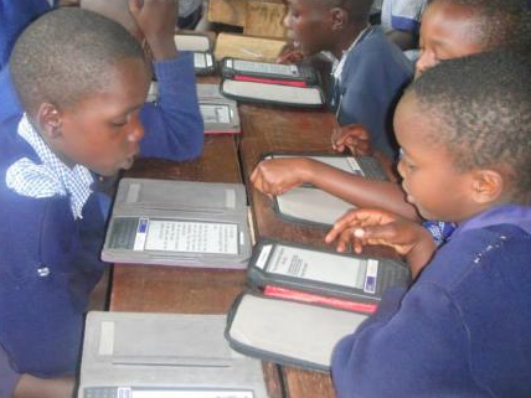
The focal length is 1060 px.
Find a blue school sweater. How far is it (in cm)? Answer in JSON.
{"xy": [4, 101], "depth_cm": 153.6}
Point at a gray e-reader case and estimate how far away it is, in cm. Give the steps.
Location: (324, 274)
Edges: (248, 265), (408, 284)
Span in pixels = sqrt((408 - 248)^2 + (284 - 265)^2) = 161 px
Physical span: about 19.9 cm
Depth = focal length * physical span / span in pixels = 1060 * 19.9 / 161 = 131.0 cm
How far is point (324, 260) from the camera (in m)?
1.335
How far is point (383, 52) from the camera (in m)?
1.960
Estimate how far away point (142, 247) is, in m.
1.350
